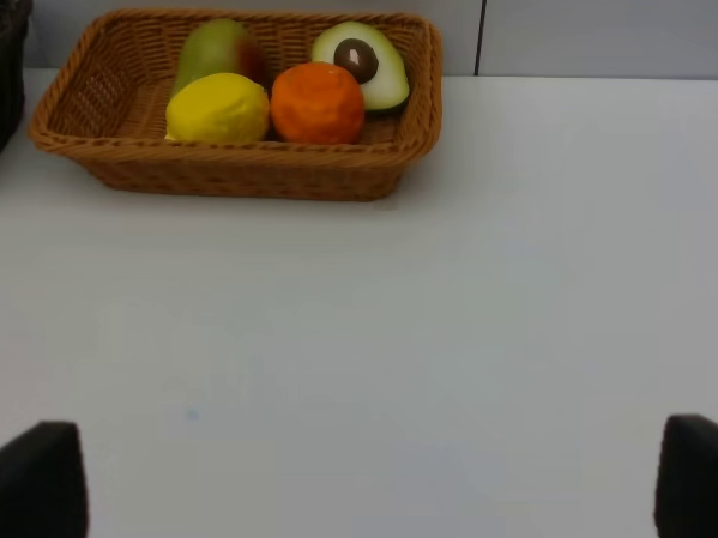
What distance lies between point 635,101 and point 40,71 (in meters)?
0.543

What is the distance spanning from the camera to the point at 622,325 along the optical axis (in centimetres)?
47.4

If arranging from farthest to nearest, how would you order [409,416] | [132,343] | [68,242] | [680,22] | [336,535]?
[680,22], [68,242], [132,343], [409,416], [336,535]

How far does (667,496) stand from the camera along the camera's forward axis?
117 millimetres

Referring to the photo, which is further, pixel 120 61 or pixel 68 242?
pixel 120 61

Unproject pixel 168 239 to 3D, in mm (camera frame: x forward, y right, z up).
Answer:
(540, -142, 22)

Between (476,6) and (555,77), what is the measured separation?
103 mm

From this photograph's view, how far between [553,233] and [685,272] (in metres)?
0.091

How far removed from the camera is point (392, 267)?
1.686 ft

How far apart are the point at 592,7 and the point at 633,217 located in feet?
0.630

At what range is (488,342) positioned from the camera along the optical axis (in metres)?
0.467

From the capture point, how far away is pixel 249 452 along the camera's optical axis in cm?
41.8

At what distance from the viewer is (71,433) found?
11.5 cm

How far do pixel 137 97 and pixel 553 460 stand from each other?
1.511ft

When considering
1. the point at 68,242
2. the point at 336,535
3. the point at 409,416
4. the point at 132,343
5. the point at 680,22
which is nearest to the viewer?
the point at 336,535

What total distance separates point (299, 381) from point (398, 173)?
170 millimetres

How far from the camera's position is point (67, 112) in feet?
1.806

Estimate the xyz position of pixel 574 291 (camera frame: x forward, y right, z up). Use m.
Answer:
(0.495, 0.146, -0.015)

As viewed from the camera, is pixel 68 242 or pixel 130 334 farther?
pixel 68 242

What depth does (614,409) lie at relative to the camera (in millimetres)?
431

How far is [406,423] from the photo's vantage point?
428 mm

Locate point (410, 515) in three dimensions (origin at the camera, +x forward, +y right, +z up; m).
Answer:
(0.390, 0.028, -0.132)

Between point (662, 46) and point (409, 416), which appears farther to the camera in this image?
point (662, 46)
